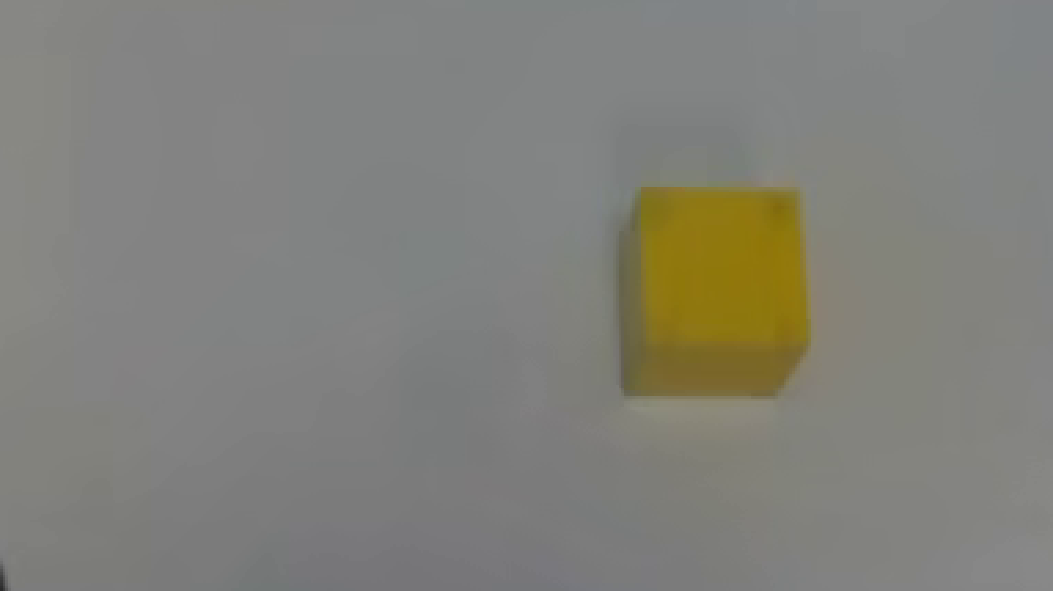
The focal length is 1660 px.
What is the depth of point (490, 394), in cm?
41.8
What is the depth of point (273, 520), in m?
0.397
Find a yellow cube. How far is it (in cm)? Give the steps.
Pixel: (716, 322)
Edges: (714, 191), (714, 394)
Apparent span = 394 - 191 = 203 px
True span ~ 5.1 cm
Distance from the camera = focal length * true span / apparent span = 1660 * 5.1 / 203 = 41.7 cm
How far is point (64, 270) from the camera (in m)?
0.419
